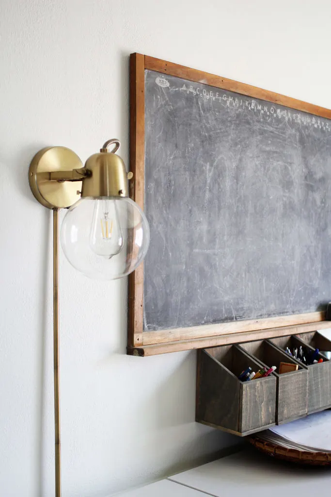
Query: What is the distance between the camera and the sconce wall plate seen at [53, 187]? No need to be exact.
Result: 1.6 meters
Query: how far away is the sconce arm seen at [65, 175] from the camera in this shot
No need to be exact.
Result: 1.5 meters
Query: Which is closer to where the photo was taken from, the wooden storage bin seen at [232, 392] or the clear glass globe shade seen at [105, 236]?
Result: the clear glass globe shade
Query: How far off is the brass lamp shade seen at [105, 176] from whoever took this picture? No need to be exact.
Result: 1.4 meters
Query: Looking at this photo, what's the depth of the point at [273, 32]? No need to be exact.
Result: 2.2 meters
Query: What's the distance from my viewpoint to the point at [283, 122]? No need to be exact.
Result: 2.2 meters
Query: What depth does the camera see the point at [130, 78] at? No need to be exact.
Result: 1.8 meters
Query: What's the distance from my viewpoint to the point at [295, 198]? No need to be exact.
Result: 2.2 meters
